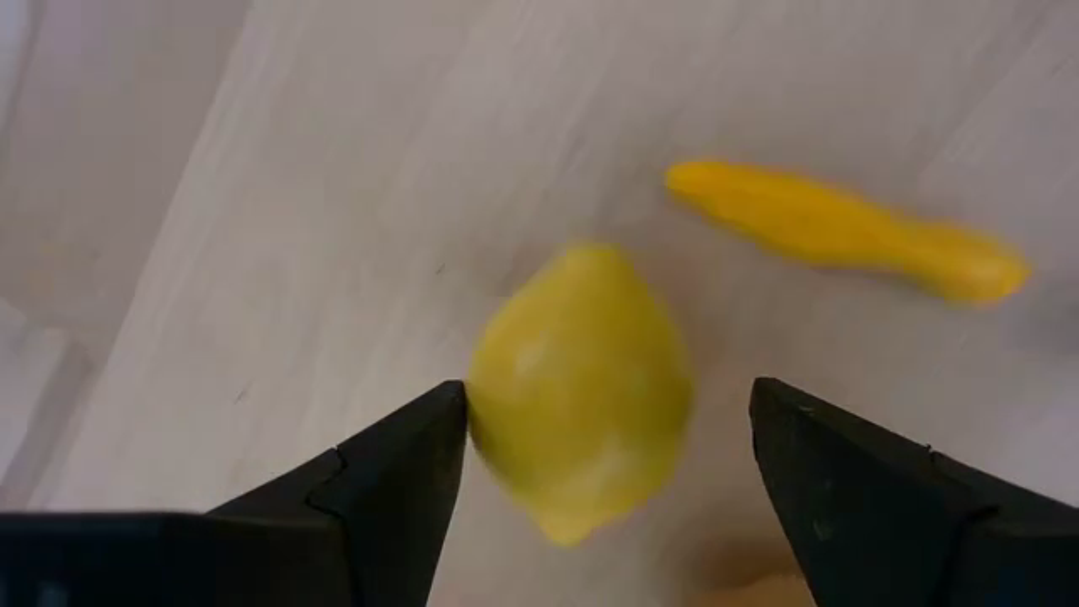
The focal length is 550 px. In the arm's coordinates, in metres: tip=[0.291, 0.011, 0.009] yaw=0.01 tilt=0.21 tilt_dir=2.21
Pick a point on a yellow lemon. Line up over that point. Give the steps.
Yellow lemon: at (579, 385)
Where the gripper would land: (594, 404)
Error right in the image ≈ -0.003 m
Error up in the image ≈ 0.008 m
Image right, in the arm's axes = (cos(yaw), sin(yaw)) = (cos(0.01), sin(0.01)) = (1.000, 0.010)
Image up, in the arm's axes = (-sin(yaw), cos(yaw)) = (-0.010, 1.000)
Move = error right × image right + error up × image up = -0.003 × (1.000, 0.010) + 0.008 × (-0.010, 1.000) = (-0.003, 0.008) m
New position = tip + move = (0.291, 0.011) + (-0.003, 0.008) = (0.288, 0.019) m
Distance to move = √((-0.003)² + 0.008²) = 0.009 m
Lined up before the move (within 0.02 m)? 0.009 < 0.02, so yes
